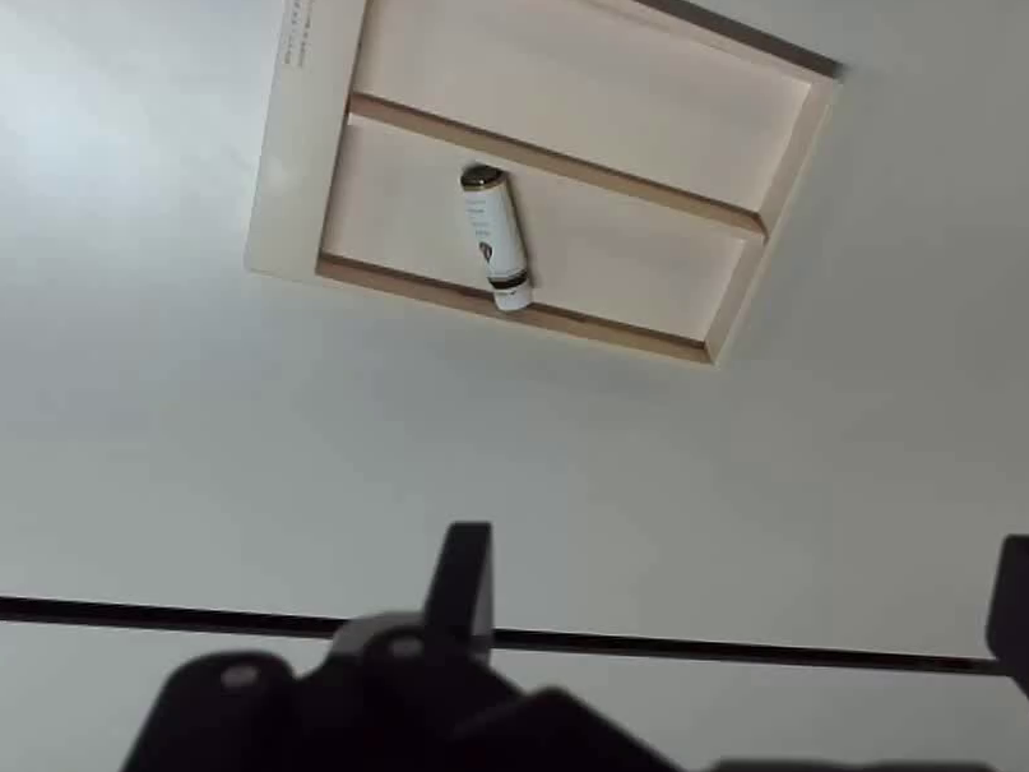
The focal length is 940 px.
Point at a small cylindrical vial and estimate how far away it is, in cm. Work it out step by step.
Location: (491, 211)
Edge pixels: (478, 164), (515, 309)
Size in the image = sqrt((515 - 478)^2 + (309 - 164)^2) = 150 px
Real size ≈ 5.9 cm
Depth = focal length * real size / size in the image = 940 * 5.9 / 150 = 37.0 cm
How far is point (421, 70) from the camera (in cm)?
33.6
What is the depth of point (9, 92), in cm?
31.8
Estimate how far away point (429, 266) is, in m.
0.376
